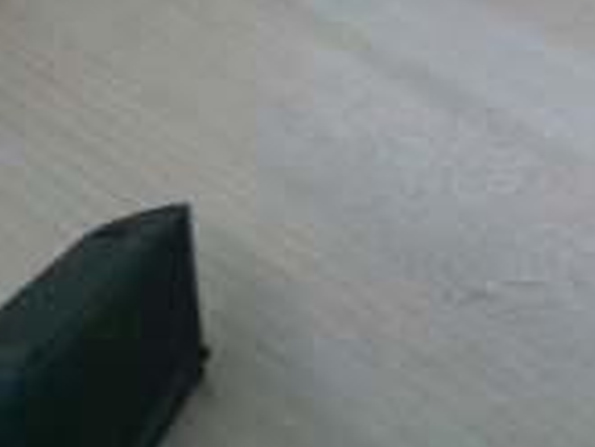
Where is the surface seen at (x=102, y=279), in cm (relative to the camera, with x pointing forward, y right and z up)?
(7.4, -1.7, -0.5)

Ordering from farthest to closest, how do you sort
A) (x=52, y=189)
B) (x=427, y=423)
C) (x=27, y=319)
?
(x=52, y=189), (x=427, y=423), (x=27, y=319)

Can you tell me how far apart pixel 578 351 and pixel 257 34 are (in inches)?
2.84

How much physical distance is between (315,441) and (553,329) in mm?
34

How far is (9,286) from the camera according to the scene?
0.383 ft

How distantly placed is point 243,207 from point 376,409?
35mm

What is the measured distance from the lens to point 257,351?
10.6cm

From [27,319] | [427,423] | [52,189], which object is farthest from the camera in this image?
[52,189]

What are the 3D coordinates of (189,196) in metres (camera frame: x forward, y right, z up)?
(0.119, -0.015, 0.004)

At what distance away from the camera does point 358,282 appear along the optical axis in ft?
0.355

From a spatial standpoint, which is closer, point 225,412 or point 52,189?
point 225,412

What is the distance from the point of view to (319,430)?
100 millimetres

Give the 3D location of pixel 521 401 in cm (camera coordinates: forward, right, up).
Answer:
(9.7, 2.8, -2.3)

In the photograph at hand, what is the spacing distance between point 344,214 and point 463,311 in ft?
0.074

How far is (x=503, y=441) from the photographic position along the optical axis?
0.312ft

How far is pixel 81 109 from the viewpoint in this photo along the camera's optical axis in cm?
12.9

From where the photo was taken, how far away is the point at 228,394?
104 mm

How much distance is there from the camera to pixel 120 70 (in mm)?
132

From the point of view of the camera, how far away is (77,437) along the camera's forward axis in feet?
0.224

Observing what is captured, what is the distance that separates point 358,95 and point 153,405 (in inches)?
2.38

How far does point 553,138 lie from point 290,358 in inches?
1.97

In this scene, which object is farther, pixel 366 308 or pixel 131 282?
pixel 366 308

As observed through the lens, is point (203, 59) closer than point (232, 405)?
No
